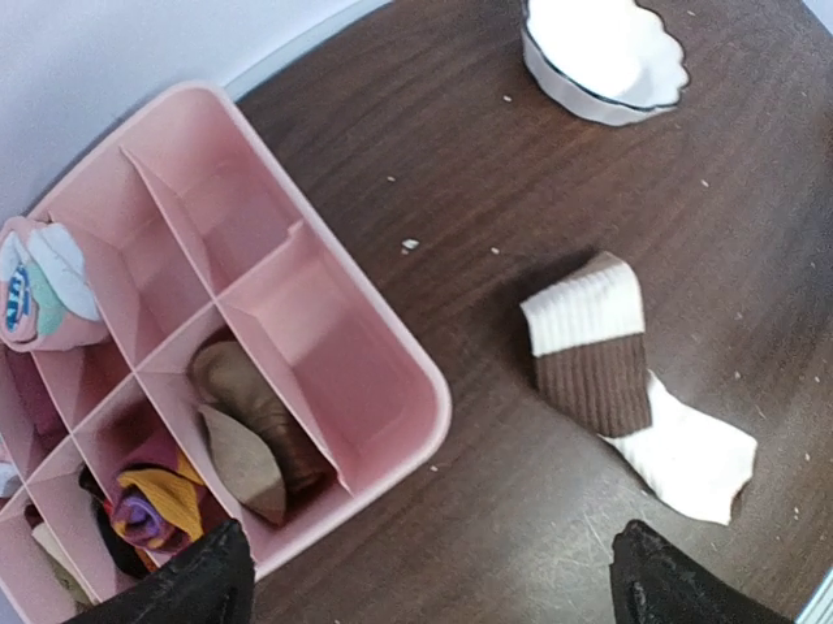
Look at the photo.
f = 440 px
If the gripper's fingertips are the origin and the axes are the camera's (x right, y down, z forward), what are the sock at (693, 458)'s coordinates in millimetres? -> (193, 44, 179)
